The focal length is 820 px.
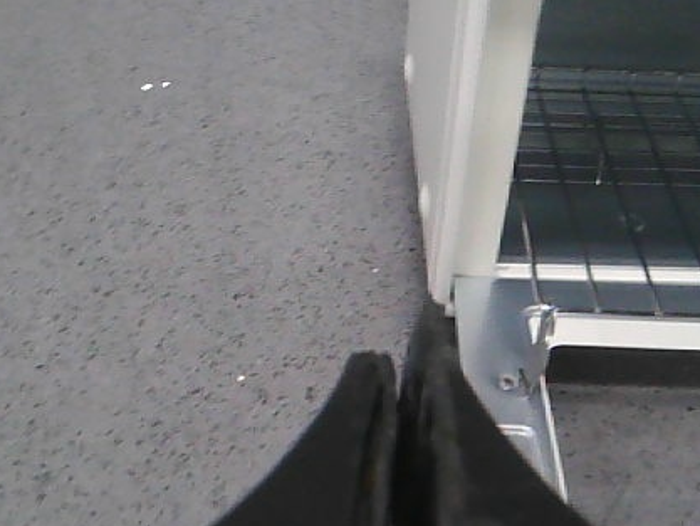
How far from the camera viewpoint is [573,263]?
35.6 cm

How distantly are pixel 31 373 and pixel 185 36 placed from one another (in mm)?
301

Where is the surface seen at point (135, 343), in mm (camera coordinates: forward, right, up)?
(374, -94, -35)

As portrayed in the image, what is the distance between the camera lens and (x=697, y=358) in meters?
0.369

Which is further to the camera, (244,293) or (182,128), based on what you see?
(182,128)

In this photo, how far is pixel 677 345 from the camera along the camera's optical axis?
0.328 m

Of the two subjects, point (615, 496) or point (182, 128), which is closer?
point (615, 496)

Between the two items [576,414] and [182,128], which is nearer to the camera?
[576,414]

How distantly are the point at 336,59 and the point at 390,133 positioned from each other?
0.095 meters

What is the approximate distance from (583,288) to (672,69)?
0.679 feet

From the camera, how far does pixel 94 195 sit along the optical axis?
17.63 inches

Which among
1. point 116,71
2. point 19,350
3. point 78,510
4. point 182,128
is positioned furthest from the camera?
point 116,71

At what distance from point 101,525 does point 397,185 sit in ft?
0.770

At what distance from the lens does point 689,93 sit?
48.4cm

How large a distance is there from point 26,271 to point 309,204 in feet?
0.466

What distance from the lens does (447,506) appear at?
8.0 centimetres

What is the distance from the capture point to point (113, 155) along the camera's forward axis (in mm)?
476

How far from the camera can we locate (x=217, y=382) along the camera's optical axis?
1.177ft

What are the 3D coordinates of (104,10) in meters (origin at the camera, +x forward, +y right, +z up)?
(0.604, -0.176, 0.182)

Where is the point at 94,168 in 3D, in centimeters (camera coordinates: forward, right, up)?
(46.6, -14.0, 5.2)

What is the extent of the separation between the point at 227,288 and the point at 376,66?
23.0 cm

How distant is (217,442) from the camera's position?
336 mm

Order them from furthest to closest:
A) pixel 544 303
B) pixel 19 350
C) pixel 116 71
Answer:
1. pixel 116 71
2. pixel 19 350
3. pixel 544 303
